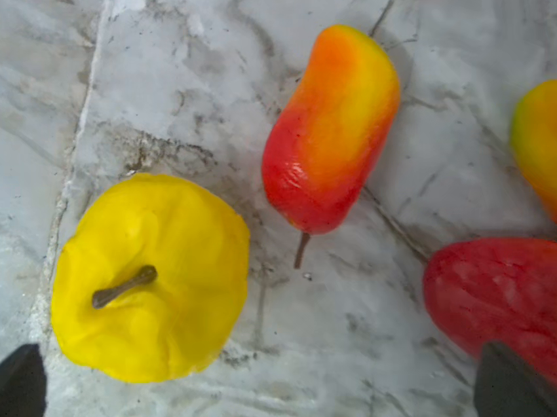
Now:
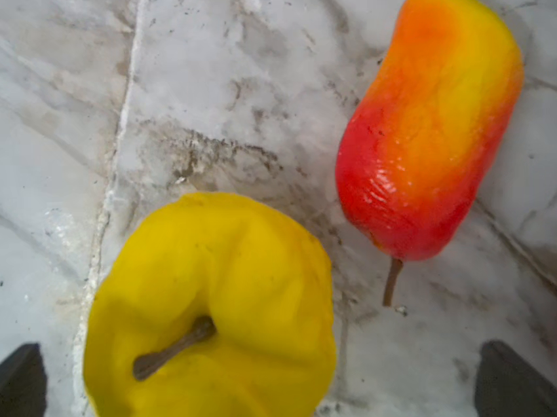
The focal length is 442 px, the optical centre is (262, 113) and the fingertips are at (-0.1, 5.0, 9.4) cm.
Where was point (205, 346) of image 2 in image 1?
[148, 286]
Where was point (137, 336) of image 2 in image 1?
[95, 276]
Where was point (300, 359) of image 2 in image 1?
[218, 288]
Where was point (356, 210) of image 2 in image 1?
[276, 195]
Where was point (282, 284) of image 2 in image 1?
[208, 236]
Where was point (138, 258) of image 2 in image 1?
[96, 218]
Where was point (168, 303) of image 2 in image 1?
[120, 253]
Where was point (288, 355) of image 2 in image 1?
[209, 286]
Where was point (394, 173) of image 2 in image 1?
[307, 166]
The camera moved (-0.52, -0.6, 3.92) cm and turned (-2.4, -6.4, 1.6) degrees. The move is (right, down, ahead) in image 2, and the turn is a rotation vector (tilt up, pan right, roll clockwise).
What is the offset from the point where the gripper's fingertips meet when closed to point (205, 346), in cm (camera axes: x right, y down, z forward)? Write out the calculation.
In image 1: (148, 286)
Lens distortion: small
Without the rotation = (148, 286) rotated by (2.4, 6.4, -1.6) degrees = (205, 264)
Shift in y = 264 - 346 = -82 px
Pixels from centre = 264 - 113 = 151 px
Depth = (focal length * move down - pixels from centre * move ahead) / shift = (442 * (-0.6) - 151 * 3.92) / (-82) = (-265.2 - 591.92) / (-82) = -857.12 / (-82) = 10.5 cm
Right of the camera: about -1.4 cm
Down from the camera: about 5.2 cm
Offset = (right, down, depth) - fingertips = (-1.4, 5.2, 10.5) - (-0.1, 5.0, 9.4) = (-1.3, 0.2, 1.1) cm
Between the fingers? maybe
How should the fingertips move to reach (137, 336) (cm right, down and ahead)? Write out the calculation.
In image 1: (95, 276)
Lens distortion: small
Without the rotation = (95, 276) rotated by (2.4, 6.4, -1.6) degrees = (155, 254)
Shift in y = 254 - 336 = -82 px
Pixels from centre = 254 - 113 = 141 px
Depth = (focal length * move down - pixels from centre * move ahead) / shift = (442 * (-0.6) - 141 * 3.92) / (-82) = (-265.2 - 552.72) / (-82) = -817.92 / (-82) = 10.0 cm
Right of the camera: about -2.8 cm
Down from the camera: about 4.7 cm
Offset = (right, down, depth) - fingertips = (-2.8, 4.7, 10.0) - (-0.1, 5.0, 9.4) = (-2.7, -0.3, 0.6) cm
Between the fingers? maybe
